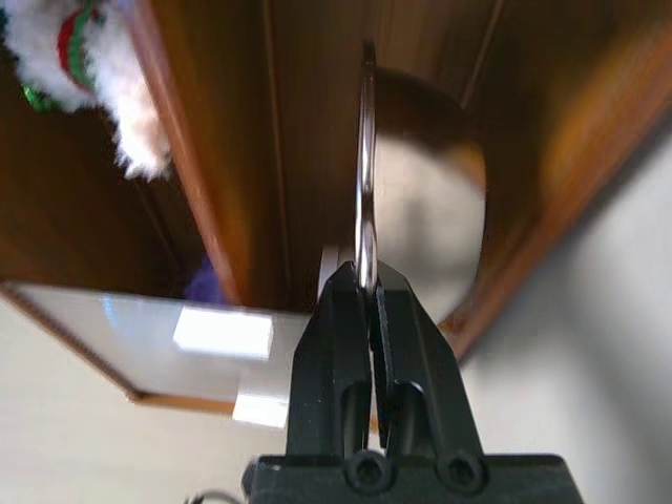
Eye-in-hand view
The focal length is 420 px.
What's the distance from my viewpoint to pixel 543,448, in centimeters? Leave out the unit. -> 19.4
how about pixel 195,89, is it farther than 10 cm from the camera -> yes
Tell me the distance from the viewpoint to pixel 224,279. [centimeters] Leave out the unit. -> 24.6
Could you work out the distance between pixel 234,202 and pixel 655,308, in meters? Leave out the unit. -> 0.198
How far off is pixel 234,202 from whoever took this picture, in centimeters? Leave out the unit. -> 23.9
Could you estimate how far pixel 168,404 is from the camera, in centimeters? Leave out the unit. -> 46.3
